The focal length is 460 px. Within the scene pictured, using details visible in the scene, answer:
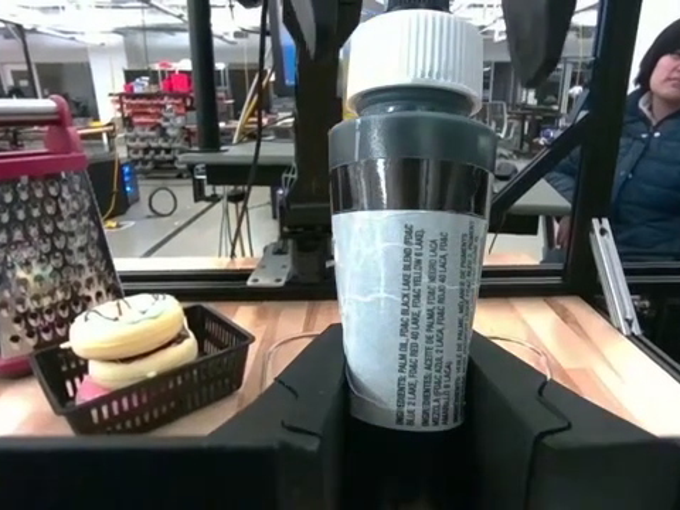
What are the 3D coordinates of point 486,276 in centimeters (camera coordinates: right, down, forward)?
(20.8, 3.1, 64.0)

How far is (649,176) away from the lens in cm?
112.2

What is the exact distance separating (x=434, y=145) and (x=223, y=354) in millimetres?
352

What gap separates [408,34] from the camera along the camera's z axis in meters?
0.081

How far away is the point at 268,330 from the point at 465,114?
47.3 cm

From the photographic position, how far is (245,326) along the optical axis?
545 millimetres

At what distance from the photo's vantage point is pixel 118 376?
350 millimetres

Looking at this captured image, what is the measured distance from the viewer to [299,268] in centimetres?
61.4

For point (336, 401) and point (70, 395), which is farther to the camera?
point (70, 395)

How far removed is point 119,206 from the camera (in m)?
4.454

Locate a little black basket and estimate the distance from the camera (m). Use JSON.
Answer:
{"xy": [169, 398], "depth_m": 0.371}

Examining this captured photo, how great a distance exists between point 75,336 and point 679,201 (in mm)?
1282

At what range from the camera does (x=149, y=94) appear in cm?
491.7

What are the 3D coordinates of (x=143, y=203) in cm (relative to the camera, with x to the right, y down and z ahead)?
(-204.9, -54.2, 487.0)

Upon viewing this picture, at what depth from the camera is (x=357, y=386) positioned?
0.279 ft

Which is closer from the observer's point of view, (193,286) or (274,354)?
(274,354)

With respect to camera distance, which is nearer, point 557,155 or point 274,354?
point 274,354

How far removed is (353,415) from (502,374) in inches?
1.12

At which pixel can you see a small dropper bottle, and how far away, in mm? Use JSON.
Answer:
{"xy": [410, 241], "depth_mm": 79}
